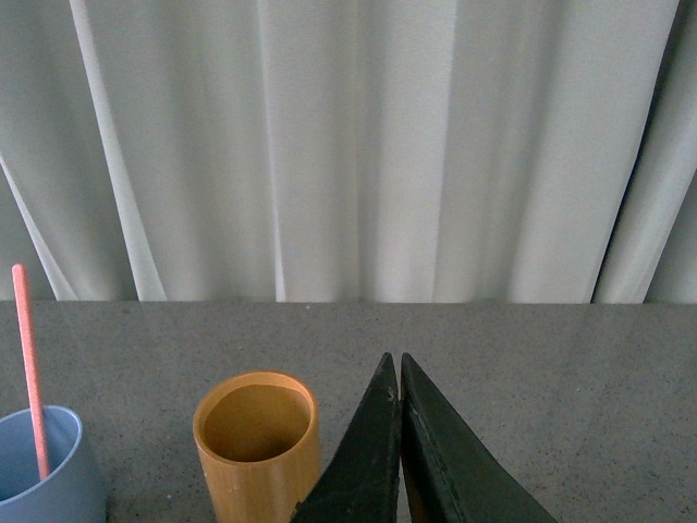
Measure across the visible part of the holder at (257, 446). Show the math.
True span ≈ 7.8 cm
Edge pixels: (197, 447), (319, 447)
Apparent span = 319 - 197 = 122 px
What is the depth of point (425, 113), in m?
0.488
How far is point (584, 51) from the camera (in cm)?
46.4
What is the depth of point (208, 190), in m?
0.571
